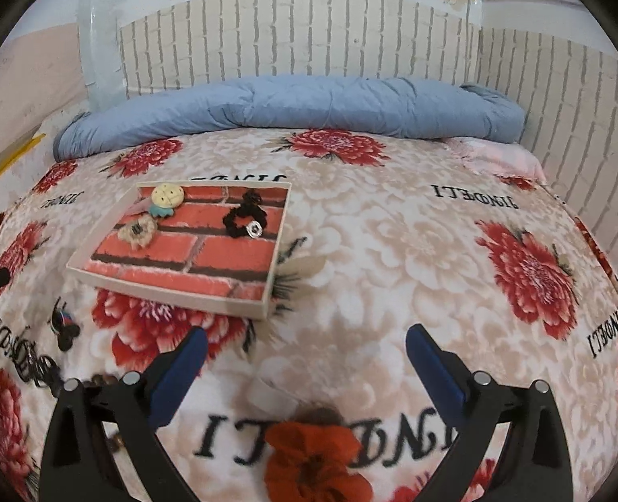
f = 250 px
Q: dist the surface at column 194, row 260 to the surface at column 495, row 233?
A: 52.4 centimetres
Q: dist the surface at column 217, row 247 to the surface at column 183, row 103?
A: 65.4 centimetres
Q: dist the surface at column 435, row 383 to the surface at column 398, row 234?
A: 30.6 centimetres
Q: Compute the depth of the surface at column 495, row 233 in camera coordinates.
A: The camera is 38.3 centimetres from the surface at column 495, row 233.
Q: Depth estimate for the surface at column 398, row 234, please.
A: 35.8 centimetres.
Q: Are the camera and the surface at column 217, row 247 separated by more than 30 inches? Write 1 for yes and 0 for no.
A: 0
